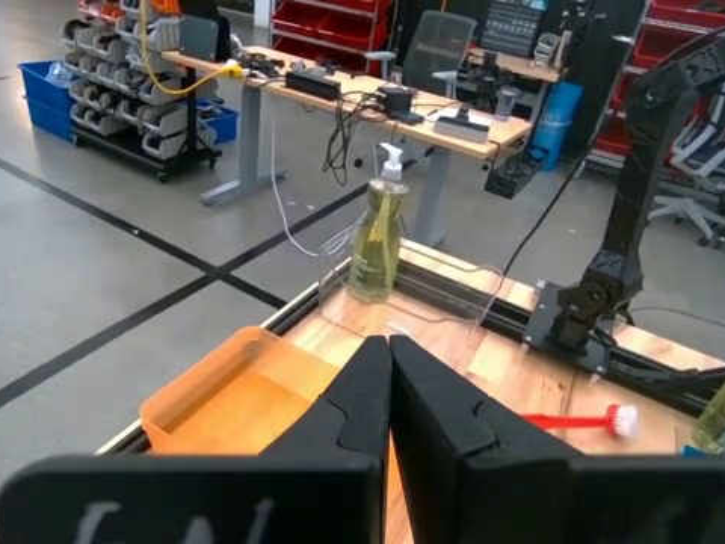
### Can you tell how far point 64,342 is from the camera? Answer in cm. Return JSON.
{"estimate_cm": 176}

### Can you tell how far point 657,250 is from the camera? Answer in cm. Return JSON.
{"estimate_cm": 335}

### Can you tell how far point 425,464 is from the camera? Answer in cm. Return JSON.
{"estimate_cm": 8}

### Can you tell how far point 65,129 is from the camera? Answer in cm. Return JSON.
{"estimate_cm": 324}

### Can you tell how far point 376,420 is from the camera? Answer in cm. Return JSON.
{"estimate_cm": 7}

